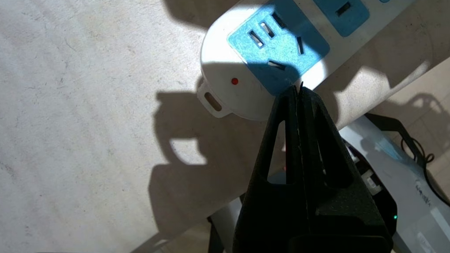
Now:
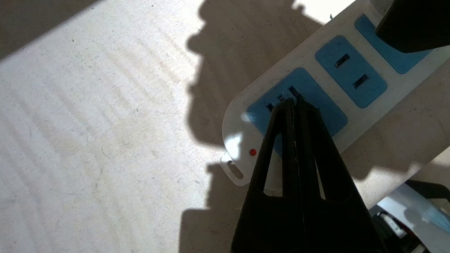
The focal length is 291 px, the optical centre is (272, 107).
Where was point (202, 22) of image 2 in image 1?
out of view
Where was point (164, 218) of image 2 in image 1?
[143, 118]
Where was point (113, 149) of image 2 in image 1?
[80, 41]
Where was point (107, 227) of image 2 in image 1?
[78, 125]
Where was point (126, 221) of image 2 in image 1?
[100, 120]
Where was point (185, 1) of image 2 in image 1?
out of view
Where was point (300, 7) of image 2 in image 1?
out of view
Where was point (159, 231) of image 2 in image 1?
[138, 131]
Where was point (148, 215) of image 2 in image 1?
[125, 115]
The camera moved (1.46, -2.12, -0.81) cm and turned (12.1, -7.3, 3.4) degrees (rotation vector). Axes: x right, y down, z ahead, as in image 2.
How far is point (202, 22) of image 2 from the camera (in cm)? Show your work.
Same point in image 1: out of view, so can't triangulate
Estimated depth ≈ 18.3 cm
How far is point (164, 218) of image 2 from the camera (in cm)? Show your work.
Same point in image 1: (143, 118)
Lens distortion: small
Corrected for the turn = (143, 118) rotated by (-12.1, 7.3, -3.4) degrees = (185, 186)
Parallax in y = 186 - 218 = -32 px
Pixels from centre = 186 - 107 = 79 px
Depth = (focal length × move down - pixels from centre × move ahead) / parallax = (291 × (-2.12) - 79 × (-0.81)) / (-32) = (-616.92 - (-63.99)) / (-32) = -552.93 / (-32) = 17.3 cm
